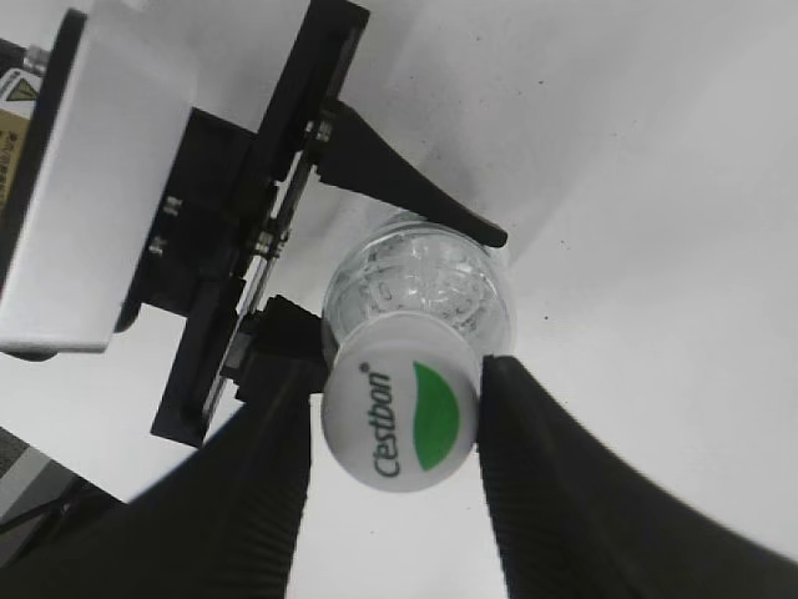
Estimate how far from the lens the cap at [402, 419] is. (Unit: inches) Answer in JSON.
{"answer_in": 4.4}
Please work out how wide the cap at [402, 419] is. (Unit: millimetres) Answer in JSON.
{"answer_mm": 29}
